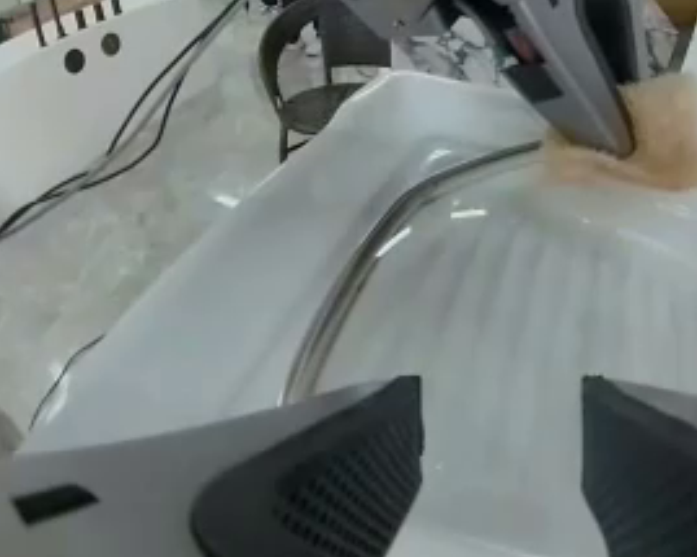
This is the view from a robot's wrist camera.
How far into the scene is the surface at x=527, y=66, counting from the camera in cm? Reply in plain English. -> Somewhere near 12.0 cm.
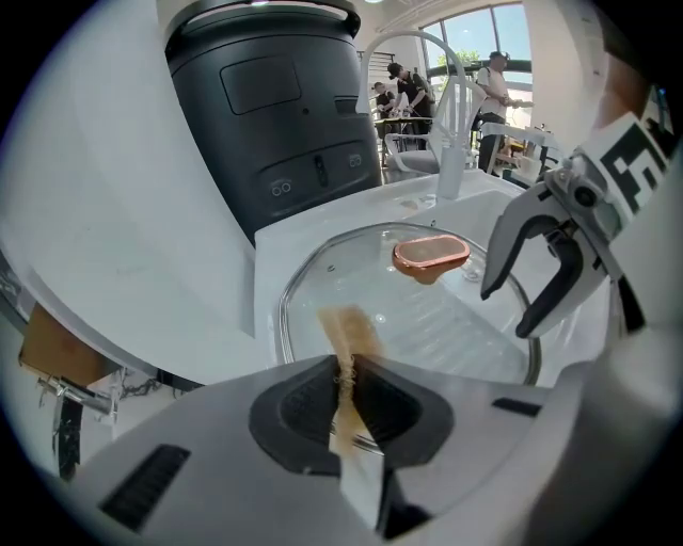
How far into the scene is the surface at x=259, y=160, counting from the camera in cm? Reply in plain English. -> Somewhere near 29.7 cm.
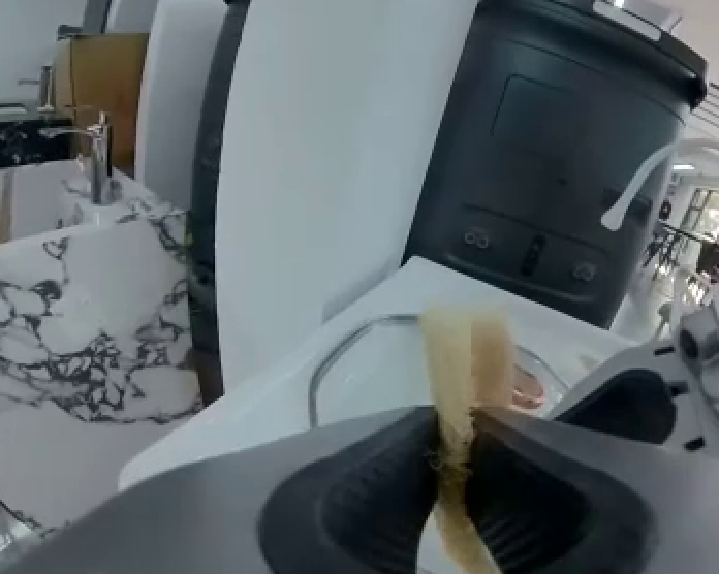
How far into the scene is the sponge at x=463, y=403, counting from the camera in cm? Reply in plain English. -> Somewhere near 9.3 cm.
